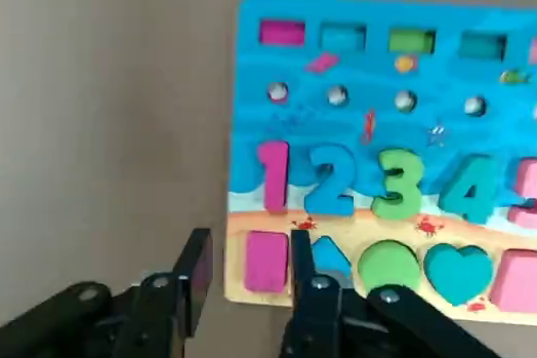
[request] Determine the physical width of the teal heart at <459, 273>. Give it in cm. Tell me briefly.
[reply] Roughly 3.6 cm.
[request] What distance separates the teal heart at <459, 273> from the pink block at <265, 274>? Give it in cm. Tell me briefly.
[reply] 10.6 cm
